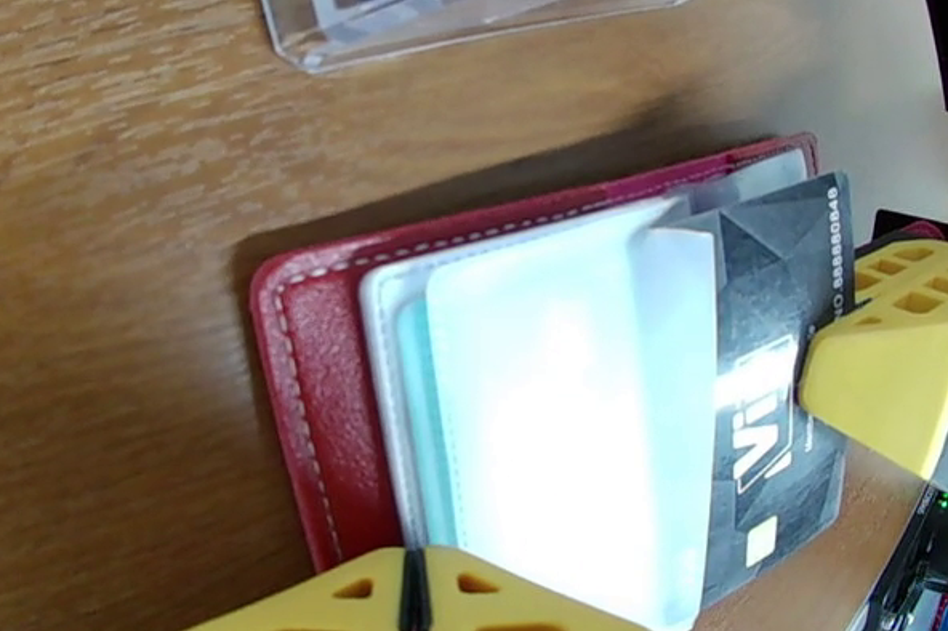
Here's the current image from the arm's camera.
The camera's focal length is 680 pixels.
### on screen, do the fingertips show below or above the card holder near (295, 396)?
The fingertips appear below the card holder near (295, 396) in the camera image.

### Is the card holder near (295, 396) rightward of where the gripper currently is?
No

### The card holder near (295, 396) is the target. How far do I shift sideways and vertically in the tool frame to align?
You'd move 1.9 centimetres left and 2.7 centimetres up.

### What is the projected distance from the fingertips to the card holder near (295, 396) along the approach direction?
Around 0.7 centimetres forward.

